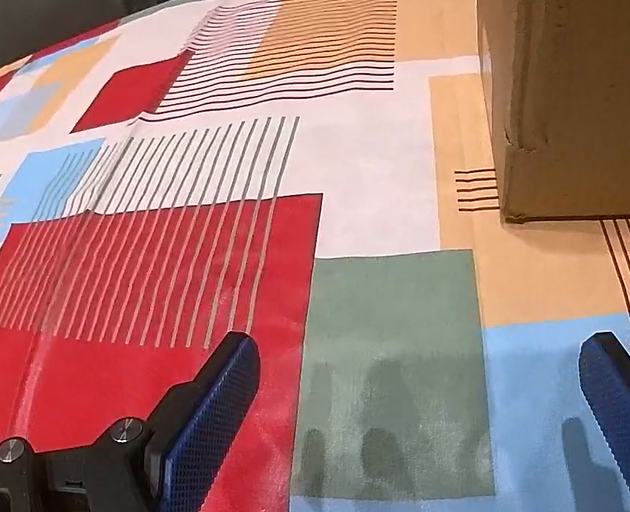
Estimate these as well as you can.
[request] Checking: how far is point (167, 180) from my camera right now? Measure in millimeters. Answer in a sentence.
[reply] The depth of point (167, 180) is 273 millimeters.
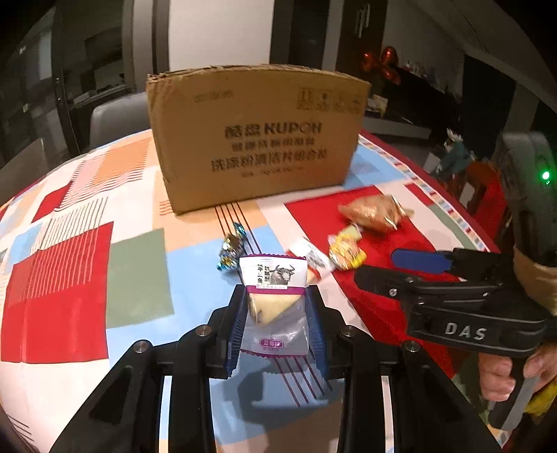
[request] Checking: how far is point (412, 155) from my camera right now? Measure in millimeters. Answer in a sentence.
[reply] The depth of point (412, 155) is 2287 millimeters.
